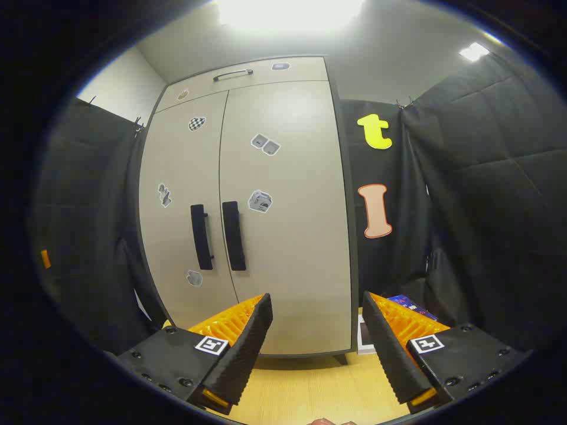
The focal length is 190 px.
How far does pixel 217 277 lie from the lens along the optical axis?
0.369 m

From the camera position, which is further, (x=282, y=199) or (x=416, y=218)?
(x=416, y=218)

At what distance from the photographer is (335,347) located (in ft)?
1.126

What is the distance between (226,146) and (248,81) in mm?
222

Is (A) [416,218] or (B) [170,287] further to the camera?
(A) [416,218]

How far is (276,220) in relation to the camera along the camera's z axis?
35.5cm

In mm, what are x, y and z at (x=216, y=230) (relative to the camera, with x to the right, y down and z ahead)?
(-139, 40, 369)

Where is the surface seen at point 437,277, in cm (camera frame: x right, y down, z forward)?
(80.6, 40.4, 69.6)

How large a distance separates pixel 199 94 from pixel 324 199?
471 mm

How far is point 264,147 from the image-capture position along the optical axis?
1.183ft

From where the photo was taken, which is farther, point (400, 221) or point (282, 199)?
point (400, 221)

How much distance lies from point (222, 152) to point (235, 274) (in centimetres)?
28.7

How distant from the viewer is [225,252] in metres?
0.369

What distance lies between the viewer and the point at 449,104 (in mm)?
480

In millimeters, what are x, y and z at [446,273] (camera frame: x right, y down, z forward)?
(825, 367, 655)

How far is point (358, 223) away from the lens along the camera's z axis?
892 mm

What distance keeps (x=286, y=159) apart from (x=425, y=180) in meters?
0.897

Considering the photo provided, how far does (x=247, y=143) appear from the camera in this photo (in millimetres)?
364

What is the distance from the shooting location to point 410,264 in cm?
83.3

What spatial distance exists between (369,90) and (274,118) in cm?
115.4

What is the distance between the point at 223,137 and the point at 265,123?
0.097 meters
